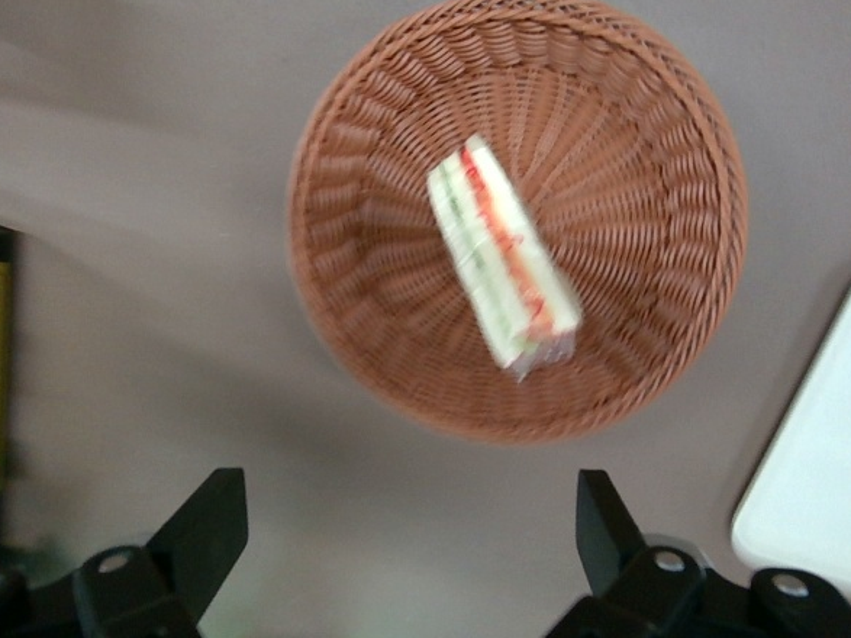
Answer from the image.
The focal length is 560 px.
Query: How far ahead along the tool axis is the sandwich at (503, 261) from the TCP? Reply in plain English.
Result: The along-axis distance from the fingertips to the sandwich at (503, 261) works out to 15.7 centimeters.
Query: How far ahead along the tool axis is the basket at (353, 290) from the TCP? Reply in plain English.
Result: The along-axis distance from the fingertips to the basket at (353, 290) works out to 25.4 centimeters.
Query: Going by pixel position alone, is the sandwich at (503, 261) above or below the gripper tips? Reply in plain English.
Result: In the photo, the sandwich at (503, 261) is above the gripper tips.
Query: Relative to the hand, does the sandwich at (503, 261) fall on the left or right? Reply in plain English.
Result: Measured against the claw, the sandwich at (503, 261) lies right.
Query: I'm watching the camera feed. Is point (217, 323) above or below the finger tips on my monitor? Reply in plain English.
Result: In the image, point (217, 323) is above the finger tips.
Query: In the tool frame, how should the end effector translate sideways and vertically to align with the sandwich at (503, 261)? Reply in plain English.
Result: In the gripper frame, pointing the fingers straight at the sandwich at (503, 261) calls for a shift of 3.8 centimeters to the right and 4.7 centimeters up.
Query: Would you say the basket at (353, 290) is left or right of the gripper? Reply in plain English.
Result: Relative to my fingers, the basket at (353, 290) is on my left.
